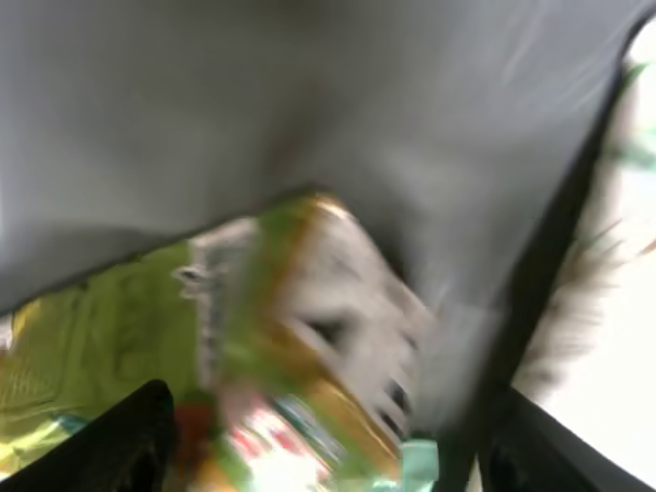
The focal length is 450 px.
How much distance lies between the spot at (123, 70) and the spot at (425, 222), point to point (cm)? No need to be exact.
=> 8
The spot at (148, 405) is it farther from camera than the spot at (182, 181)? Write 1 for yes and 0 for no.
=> 0
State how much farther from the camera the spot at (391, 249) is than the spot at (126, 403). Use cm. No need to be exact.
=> 3
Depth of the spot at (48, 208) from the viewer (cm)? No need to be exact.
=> 12
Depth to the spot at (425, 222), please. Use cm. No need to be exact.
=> 10
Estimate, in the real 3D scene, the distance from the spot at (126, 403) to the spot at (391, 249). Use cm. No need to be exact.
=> 7
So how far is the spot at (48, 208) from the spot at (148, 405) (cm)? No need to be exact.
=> 7
